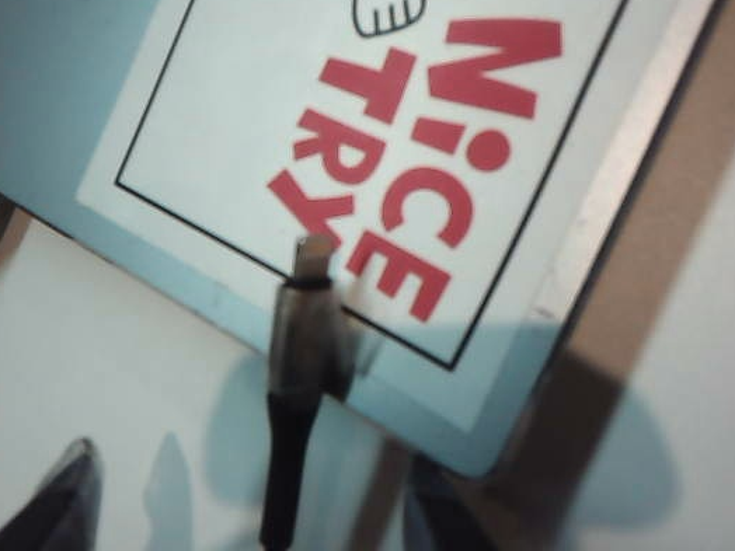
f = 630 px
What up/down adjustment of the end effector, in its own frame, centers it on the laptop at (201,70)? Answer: Go 0.044 m up.
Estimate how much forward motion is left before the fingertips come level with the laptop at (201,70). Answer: Something like 0.058 m.
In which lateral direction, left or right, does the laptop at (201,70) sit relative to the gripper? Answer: left
